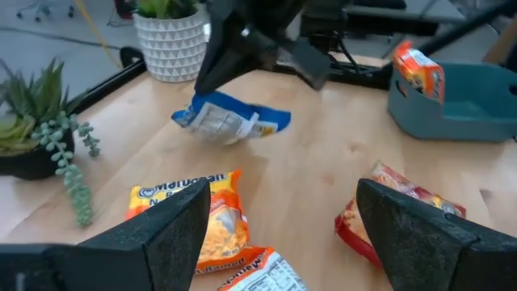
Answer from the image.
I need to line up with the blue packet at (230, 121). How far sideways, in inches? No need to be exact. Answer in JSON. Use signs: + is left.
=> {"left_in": 2}
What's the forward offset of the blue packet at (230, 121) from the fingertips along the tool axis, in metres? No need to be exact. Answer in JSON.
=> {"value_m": 0.20}
